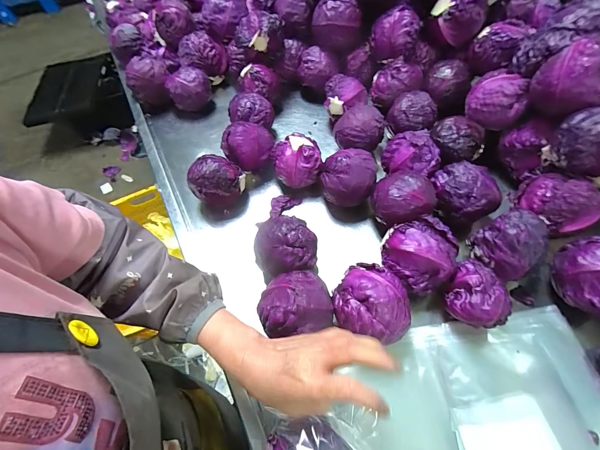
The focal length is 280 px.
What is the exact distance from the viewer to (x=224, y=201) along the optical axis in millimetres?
542

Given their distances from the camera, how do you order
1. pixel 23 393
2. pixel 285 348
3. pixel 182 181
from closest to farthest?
pixel 23 393 → pixel 285 348 → pixel 182 181

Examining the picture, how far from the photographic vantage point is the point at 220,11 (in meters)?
0.717

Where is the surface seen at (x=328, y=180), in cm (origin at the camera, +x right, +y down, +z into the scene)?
(5.1, -8.0, 50.4)

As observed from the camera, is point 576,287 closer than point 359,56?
Yes

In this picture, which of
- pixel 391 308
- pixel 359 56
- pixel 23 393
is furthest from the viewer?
pixel 359 56

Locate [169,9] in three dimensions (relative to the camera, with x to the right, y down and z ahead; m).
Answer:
(-0.338, -0.558, 0.728)

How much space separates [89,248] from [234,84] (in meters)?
0.731

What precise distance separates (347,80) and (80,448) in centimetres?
68.8

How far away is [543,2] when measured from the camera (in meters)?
0.672

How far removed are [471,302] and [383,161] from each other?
291 millimetres

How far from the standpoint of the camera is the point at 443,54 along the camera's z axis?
669 mm

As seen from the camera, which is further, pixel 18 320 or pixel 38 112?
pixel 38 112

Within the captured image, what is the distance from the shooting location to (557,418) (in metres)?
0.348

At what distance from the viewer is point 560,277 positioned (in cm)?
41.3

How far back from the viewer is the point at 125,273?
27.6 centimetres

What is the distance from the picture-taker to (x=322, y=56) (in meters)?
0.674

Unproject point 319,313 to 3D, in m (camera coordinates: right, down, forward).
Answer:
(0.025, 0.114, 0.364)

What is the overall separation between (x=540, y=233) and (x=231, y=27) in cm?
80.4

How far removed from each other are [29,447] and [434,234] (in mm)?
441

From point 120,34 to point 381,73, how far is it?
703 millimetres

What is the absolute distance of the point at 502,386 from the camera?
0.372 meters

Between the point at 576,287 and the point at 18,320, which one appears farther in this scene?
the point at 576,287
